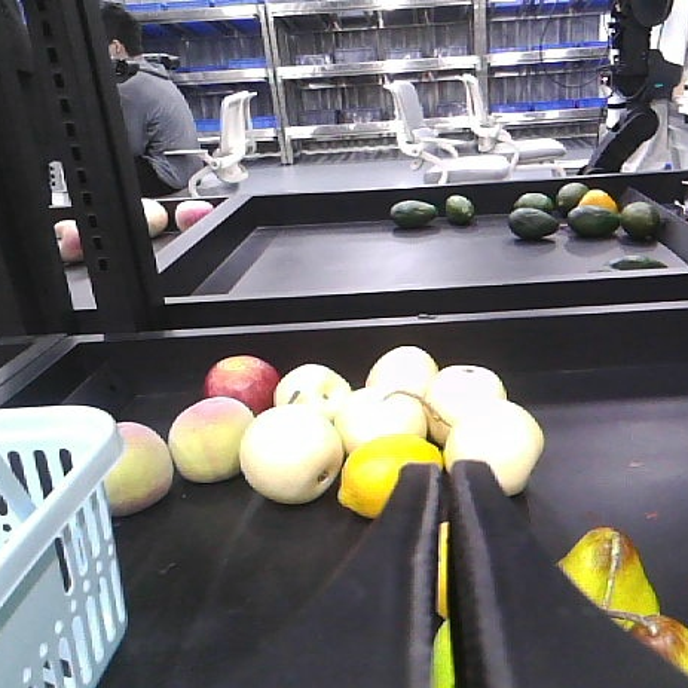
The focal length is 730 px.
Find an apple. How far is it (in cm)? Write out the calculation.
Location: (207, 431)
Edges: (196, 482), (218, 397)
Size in pixels = √((218 − 196)² + (482 − 397)²) = 88 px
Actual size ≈ 7.9 cm
Distance from the camera = focal length × actual size / size in pixels = 730 × 7.9 / 88 = 65.5 cm
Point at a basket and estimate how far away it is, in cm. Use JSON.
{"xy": [45, 587], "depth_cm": 38.4}
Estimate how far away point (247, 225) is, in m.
1.543
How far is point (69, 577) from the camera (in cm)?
41.7
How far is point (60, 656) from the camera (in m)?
0.405
